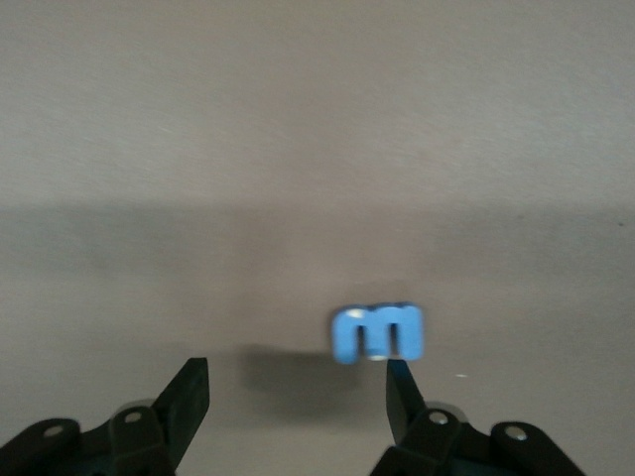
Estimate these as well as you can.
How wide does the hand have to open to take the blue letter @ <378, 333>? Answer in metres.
0.023 metres
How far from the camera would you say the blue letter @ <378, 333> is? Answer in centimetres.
16.0 centimetres
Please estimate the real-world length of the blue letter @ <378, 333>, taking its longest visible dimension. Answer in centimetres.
3.8 centimetres
